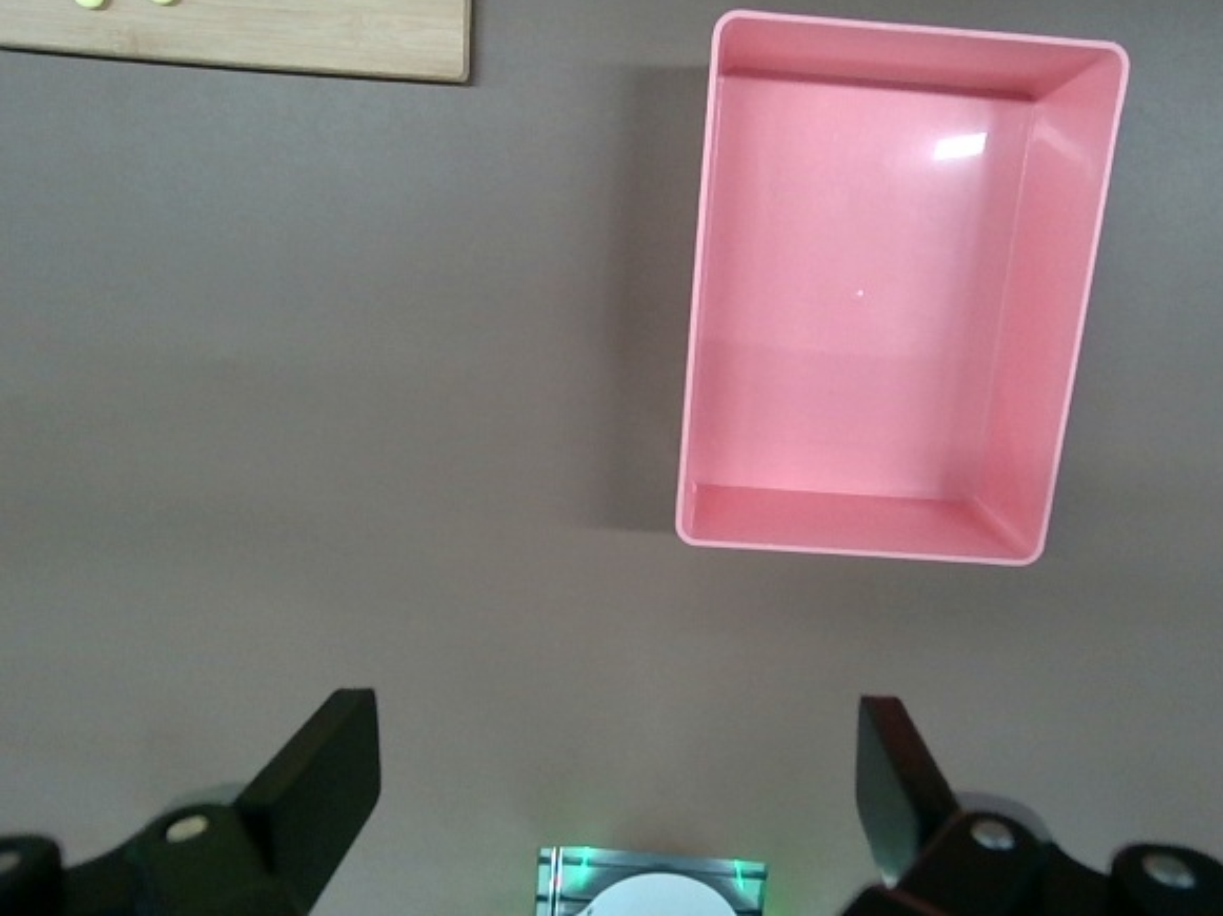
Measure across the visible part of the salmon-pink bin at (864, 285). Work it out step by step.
True size: about 31.6 cm
Opposite edges: (877, 554), (922, 28)
Size in pixels = sqrt((922 - 877)^2 + (554 - 28)^2) = 528 px
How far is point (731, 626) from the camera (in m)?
0.635
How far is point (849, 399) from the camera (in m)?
0.599
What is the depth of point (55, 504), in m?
0.611
